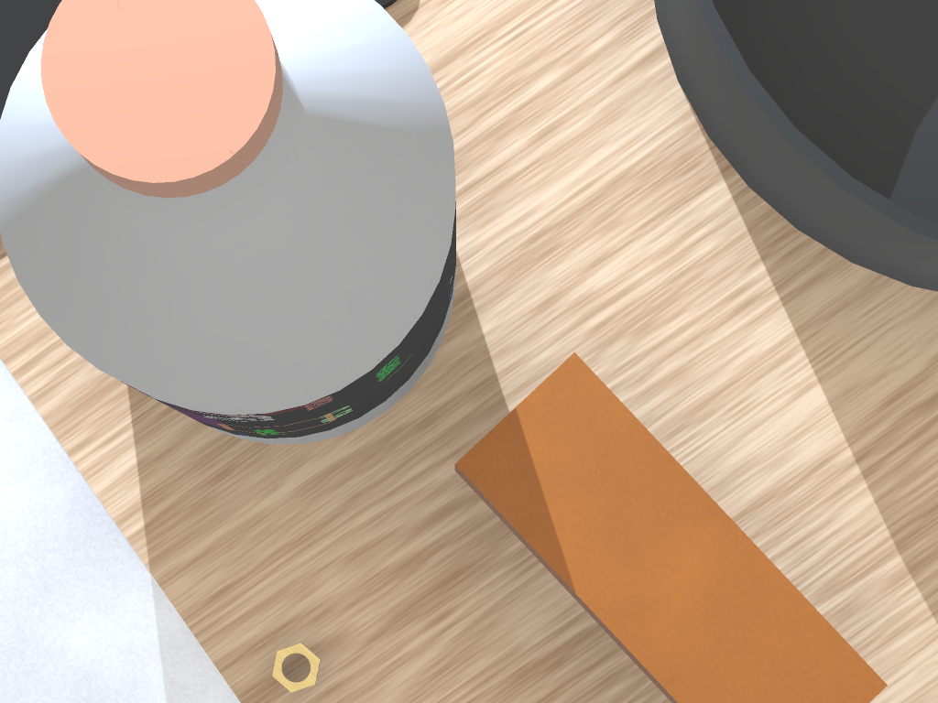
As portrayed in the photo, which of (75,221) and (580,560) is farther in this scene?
(580,560)

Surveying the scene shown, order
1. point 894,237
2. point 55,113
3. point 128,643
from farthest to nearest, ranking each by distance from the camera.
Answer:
1. point 128,643
2. point 894,237
3. point 55,113

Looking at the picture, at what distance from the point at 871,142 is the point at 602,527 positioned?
115mm

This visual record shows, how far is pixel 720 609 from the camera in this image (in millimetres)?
649

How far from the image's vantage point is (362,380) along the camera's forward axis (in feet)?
1.834

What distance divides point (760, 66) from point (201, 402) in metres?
0.229

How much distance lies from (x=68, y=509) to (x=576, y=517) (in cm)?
12.2

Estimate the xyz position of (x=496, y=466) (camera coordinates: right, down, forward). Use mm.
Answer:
(6, 24, 650)

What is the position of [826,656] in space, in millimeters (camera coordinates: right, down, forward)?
(74, 63, 648)

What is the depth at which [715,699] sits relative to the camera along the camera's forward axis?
0.647 meters

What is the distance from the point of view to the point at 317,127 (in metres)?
0.469

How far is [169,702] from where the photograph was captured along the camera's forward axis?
0.696m

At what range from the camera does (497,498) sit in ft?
2.132

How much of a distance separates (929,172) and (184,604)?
191mm

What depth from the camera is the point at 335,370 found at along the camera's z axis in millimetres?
512

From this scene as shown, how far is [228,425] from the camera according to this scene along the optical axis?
0.602 m

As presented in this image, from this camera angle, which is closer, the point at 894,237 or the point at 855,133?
the point at 894,237
